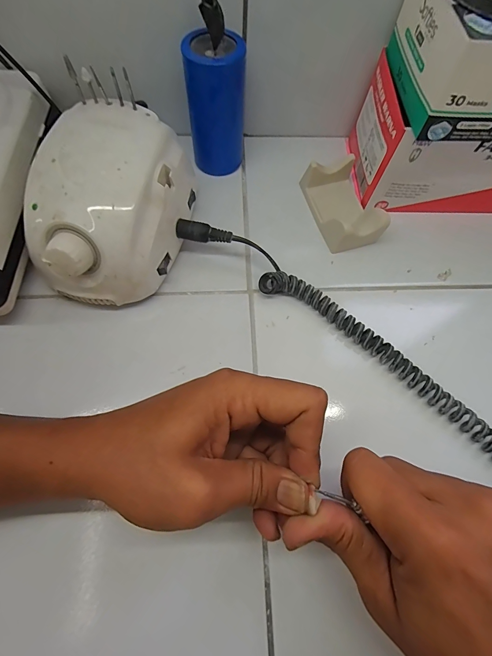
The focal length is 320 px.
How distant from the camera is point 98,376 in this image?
11.66 inches

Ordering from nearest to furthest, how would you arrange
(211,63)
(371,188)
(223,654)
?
(223,654), (211,63), (371,188)

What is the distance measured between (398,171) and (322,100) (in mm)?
121

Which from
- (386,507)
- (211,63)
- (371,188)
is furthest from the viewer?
(371,188)

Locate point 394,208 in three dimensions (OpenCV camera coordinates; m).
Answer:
(0.145, -0.117, 0.316)

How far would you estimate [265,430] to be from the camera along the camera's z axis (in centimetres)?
20.8

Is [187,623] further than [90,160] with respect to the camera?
No

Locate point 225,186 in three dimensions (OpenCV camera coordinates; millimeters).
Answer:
(-21, -145, 331)

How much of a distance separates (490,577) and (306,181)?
0.31 meters

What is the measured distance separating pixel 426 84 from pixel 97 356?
324 mm

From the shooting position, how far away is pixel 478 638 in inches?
4.98

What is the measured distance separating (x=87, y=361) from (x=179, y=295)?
0.10 meters

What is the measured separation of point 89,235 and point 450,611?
0.27m

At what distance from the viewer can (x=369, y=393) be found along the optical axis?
0.25 metres

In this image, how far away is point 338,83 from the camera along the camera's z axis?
312 millimetres

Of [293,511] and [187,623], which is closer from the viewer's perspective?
[293,511]

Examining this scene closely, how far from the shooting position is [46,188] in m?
0.22

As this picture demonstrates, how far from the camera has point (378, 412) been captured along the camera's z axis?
24.8 cm

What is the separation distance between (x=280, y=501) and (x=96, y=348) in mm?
201

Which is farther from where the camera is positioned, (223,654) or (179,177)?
(179,177)

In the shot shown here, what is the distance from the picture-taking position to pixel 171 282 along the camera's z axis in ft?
0.93

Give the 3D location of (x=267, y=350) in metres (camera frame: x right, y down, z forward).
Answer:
(0.017, 0.018, 0.263)

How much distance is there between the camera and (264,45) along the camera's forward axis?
278 mm
